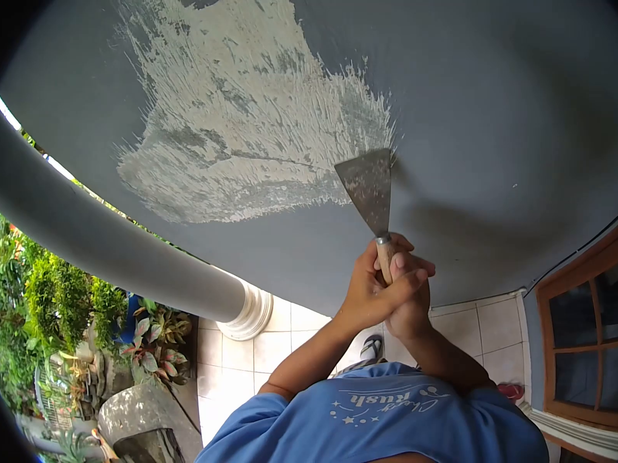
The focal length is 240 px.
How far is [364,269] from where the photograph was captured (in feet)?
0.88

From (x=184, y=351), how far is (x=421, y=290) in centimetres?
202.3

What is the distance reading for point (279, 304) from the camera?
156.1 centimetres

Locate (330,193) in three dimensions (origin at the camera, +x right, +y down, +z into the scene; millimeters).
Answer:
(27, -47, 294)

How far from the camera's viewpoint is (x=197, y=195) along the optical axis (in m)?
0.29

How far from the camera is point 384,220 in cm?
24.6

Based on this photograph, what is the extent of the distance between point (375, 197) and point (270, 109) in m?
0.13

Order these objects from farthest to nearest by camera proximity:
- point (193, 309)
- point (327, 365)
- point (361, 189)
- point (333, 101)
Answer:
point (193, 309) → point (327, 365) → point (361, 189) → point (333, 101)

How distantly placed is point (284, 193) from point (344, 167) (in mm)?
101

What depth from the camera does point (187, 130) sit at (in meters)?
0.19

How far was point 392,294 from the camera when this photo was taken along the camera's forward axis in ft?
0.75

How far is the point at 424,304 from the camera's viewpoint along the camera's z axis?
9.44 inches

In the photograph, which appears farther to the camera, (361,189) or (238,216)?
(238,216)

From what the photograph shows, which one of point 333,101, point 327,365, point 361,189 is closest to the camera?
point 333,101

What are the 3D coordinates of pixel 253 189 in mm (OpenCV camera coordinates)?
(-69, -52, 284)

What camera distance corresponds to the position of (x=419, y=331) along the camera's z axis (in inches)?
9.48

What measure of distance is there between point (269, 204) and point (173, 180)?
0.437ft

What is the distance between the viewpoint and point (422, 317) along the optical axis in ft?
0.79

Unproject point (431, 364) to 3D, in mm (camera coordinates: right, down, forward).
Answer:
(172, 191, 267)

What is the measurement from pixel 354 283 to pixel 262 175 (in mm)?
165

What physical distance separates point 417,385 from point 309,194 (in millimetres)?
299

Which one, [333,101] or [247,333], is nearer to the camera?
[333,101]
